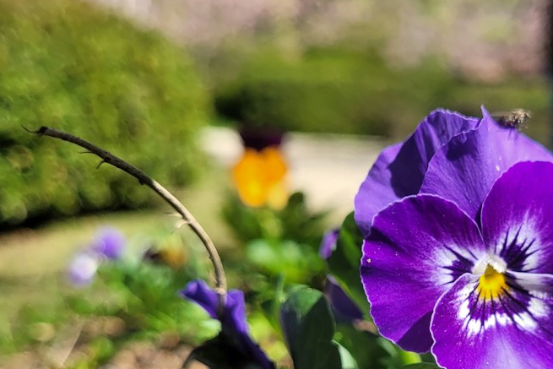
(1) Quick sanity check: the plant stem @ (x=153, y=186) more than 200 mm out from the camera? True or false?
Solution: True
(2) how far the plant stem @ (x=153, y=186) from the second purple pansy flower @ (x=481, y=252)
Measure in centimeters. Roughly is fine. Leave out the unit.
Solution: 7
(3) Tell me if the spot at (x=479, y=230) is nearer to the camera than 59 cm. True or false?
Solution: True
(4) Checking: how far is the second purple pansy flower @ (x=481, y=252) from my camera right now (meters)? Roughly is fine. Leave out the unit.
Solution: 0.25
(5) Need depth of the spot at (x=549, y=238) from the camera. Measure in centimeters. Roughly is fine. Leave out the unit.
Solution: 25
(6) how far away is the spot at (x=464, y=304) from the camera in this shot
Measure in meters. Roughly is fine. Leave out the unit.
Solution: 0.25
